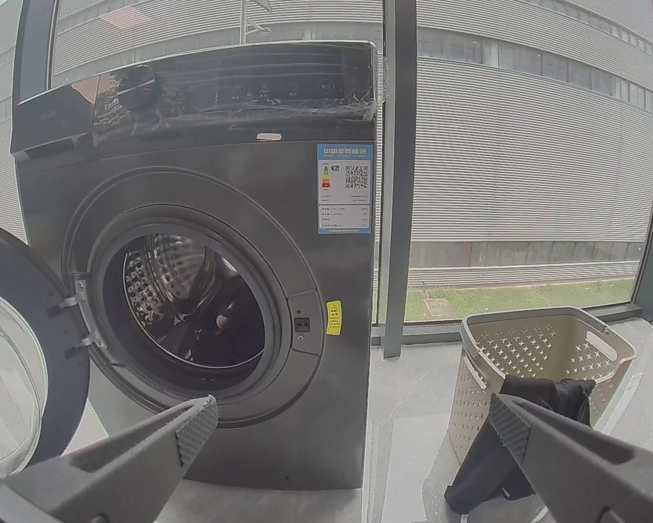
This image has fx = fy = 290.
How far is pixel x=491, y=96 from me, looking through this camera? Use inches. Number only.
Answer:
34.1
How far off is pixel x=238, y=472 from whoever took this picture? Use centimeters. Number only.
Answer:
54.1
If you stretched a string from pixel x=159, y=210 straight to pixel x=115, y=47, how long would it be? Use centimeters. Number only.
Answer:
106.0
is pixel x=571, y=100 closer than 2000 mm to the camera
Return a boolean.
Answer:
true
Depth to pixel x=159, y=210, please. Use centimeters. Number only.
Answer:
36.8
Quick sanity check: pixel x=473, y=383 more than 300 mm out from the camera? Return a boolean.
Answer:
true
